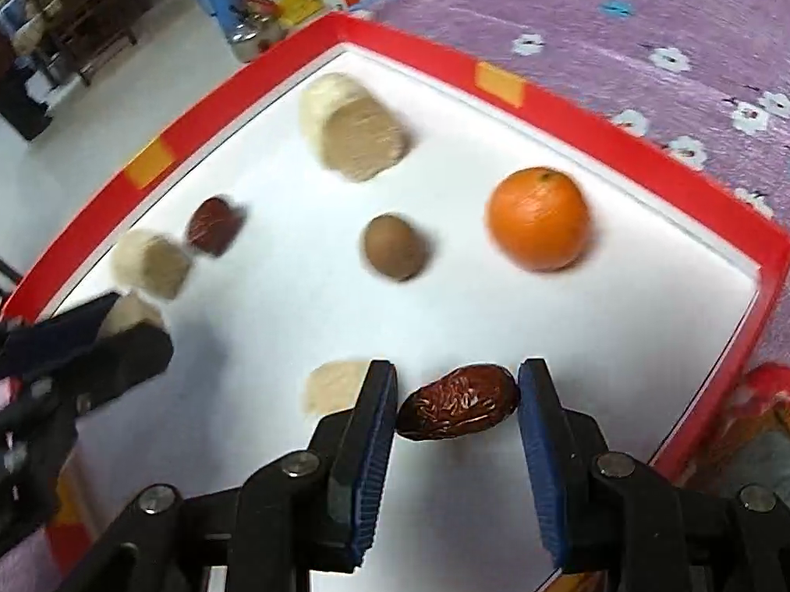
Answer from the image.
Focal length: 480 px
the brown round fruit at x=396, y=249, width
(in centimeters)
2.4 cm wide.

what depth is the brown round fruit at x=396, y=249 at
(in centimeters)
Maybe 15.8 cm.

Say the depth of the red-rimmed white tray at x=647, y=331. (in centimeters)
Maybe 14.8 cm.

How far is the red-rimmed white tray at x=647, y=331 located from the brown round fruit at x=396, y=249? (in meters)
approx 0.088 m

